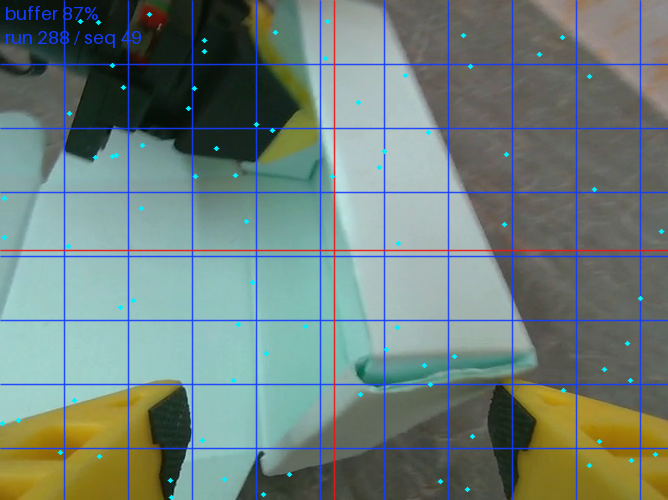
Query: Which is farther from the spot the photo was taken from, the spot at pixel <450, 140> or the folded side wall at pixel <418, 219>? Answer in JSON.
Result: {"answer": "spot at pixel <450, 140>"}
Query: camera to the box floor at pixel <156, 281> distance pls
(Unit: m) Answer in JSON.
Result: {"answer_m": 0.192}
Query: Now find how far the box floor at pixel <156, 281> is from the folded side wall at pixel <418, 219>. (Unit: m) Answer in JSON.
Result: {"answer_m": 0.142}
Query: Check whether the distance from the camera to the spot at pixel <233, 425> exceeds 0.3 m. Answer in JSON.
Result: {"answer": false}
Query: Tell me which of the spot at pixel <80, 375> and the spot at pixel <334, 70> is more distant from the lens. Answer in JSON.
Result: {"answer": "spot at pixel <80, 375>"}
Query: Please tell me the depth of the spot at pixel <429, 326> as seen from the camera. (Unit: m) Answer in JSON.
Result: {"answer_m": 0.083}
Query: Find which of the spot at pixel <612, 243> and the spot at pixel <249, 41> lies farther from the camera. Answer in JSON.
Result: {"answer": "spot at pixel <612, 243>"}
